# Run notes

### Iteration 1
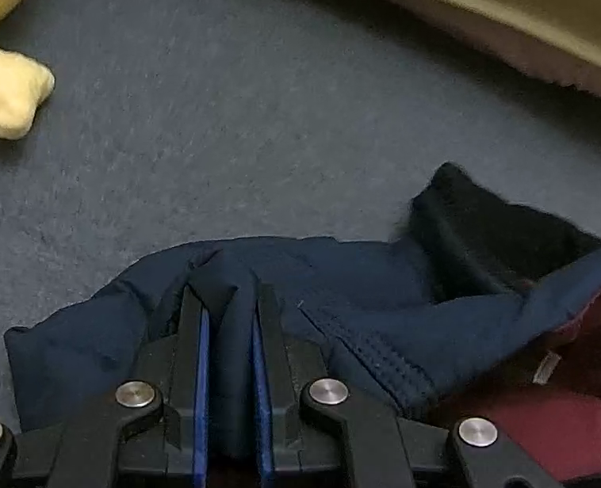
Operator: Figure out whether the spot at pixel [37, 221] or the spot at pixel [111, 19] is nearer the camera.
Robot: spot at pixel [37, 221]
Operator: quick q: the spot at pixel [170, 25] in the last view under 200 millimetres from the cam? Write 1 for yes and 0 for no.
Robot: 0
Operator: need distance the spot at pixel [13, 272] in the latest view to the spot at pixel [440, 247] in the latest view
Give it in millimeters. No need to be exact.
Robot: 233

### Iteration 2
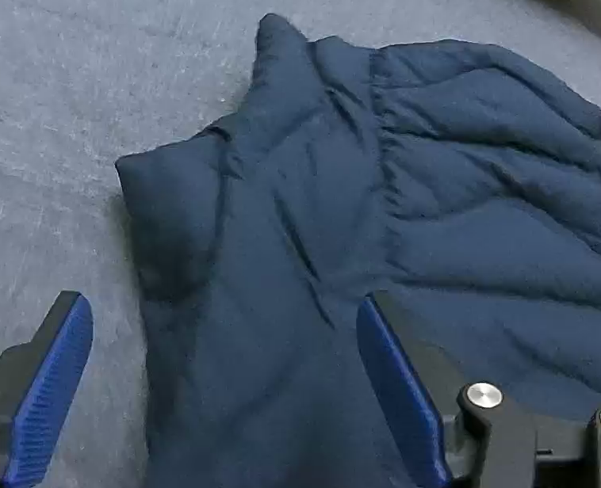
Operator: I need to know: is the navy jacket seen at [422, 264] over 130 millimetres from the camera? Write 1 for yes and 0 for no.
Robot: 1
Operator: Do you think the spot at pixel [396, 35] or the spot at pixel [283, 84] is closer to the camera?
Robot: spot at pixel [283, 84]
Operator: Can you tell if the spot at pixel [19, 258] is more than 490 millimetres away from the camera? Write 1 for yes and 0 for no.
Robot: 0
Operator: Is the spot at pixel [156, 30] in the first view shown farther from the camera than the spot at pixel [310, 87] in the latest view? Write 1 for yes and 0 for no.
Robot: 1
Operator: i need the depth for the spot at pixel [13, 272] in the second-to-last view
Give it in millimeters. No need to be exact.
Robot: 212
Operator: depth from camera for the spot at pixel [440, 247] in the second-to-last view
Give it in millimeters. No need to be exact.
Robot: 280
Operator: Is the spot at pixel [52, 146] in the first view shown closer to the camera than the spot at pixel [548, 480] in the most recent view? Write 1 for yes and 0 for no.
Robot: 0
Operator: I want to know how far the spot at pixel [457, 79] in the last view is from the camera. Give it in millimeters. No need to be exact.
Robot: 267
